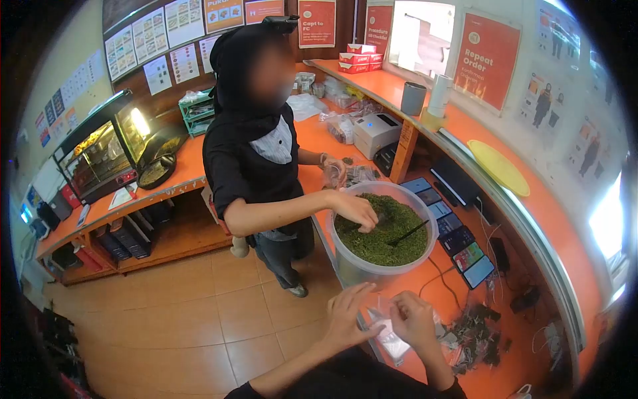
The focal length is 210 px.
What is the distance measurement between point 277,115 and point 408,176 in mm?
621

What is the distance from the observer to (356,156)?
102.6 centimetres

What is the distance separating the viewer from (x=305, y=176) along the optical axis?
0.880 m

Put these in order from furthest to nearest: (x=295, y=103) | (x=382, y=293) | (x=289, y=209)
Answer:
1. (x=295, y=103)
2. (x=382, y=293)
3. (x=289, y=209)

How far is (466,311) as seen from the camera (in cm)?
45.4

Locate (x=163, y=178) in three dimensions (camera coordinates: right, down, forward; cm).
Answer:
(-105.2, -18.3, 103.9)

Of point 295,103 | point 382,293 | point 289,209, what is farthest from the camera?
point 295,103

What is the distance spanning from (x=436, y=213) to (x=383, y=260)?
47.6cm

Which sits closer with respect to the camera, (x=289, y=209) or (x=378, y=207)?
(x=289, y=209)

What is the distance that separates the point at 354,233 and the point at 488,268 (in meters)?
0.584

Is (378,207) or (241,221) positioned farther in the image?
(378,207)

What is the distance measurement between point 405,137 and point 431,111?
15.0 cm

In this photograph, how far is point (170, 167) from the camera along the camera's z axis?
105.2 cm

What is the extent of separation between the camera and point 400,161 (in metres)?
0.775

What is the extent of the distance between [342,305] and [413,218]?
0.276m

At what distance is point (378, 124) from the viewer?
889 mm

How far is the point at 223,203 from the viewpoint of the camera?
44.9cm

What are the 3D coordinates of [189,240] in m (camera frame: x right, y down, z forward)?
(-1.117, 0.282, 1.438)

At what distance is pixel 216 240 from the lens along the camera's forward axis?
1.422 meters

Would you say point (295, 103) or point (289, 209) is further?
point (295, 103)

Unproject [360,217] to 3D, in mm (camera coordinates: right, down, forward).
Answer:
(77, 21, 410)

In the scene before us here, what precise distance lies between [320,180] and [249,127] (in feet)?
1.345

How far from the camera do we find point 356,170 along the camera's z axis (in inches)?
33.89
